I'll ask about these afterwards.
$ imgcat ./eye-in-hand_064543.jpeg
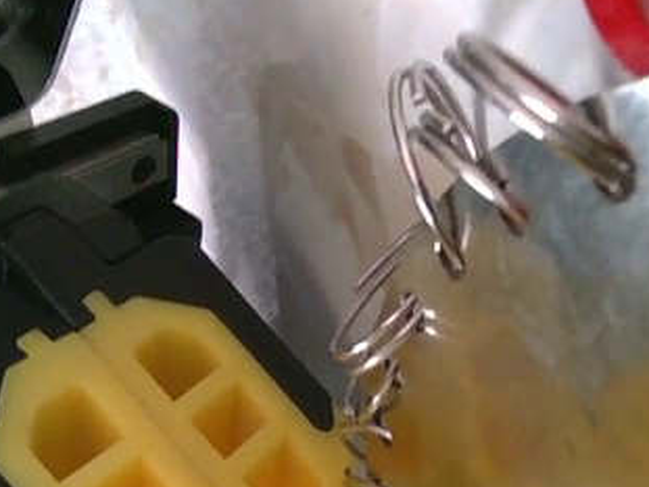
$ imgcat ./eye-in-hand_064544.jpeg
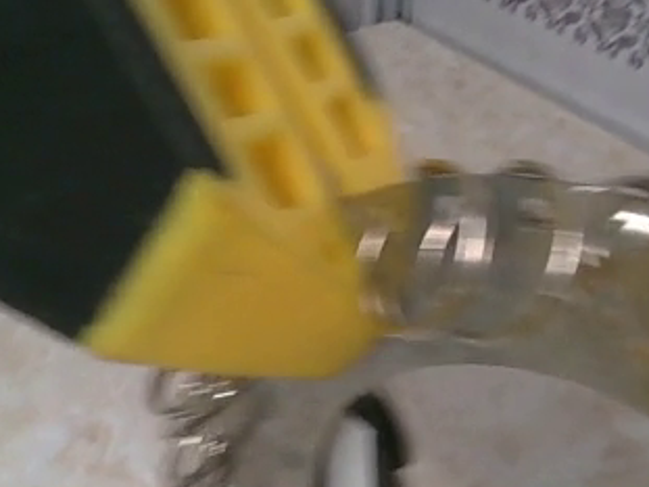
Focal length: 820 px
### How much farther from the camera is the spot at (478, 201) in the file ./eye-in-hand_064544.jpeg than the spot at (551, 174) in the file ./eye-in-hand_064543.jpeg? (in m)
0.030

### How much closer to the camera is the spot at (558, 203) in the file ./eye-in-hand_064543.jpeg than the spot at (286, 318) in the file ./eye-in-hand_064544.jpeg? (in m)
0.039

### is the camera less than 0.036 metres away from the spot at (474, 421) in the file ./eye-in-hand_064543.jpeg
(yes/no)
no

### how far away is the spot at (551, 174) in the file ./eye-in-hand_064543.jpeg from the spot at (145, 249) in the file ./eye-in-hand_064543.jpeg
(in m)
0.073

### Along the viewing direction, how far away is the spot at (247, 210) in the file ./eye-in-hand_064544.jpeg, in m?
0.099

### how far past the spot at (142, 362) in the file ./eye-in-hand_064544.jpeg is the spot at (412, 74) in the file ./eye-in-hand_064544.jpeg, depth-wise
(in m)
0.612

